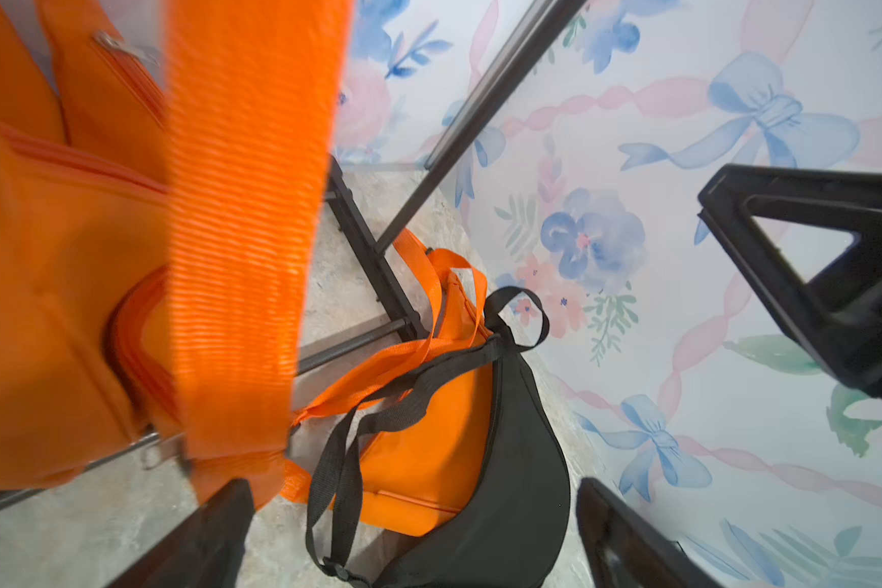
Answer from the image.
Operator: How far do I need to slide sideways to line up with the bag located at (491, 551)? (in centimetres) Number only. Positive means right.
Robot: 7.4
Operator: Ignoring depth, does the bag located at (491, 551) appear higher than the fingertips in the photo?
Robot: no
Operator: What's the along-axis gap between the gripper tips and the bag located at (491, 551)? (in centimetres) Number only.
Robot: 12.8
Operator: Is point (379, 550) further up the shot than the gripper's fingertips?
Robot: no
